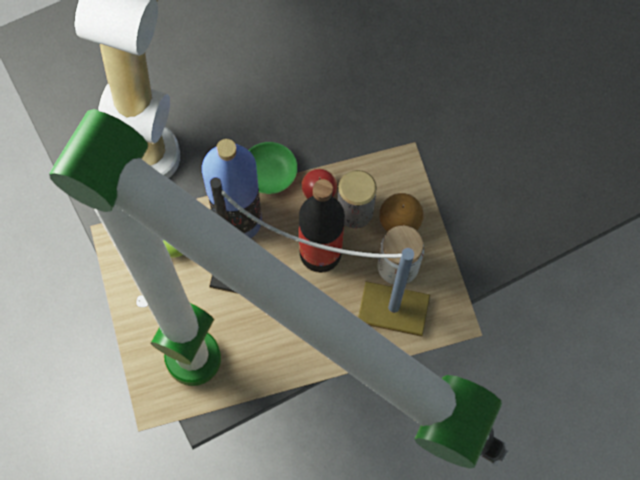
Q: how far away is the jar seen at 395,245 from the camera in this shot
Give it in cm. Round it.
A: 188
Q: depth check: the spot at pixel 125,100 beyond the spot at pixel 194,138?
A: no
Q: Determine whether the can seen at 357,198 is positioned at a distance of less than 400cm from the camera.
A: yes
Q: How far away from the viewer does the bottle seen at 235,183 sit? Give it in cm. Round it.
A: 177
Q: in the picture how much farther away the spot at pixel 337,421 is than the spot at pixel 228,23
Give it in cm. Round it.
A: 46
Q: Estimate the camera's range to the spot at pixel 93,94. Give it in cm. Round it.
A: 210
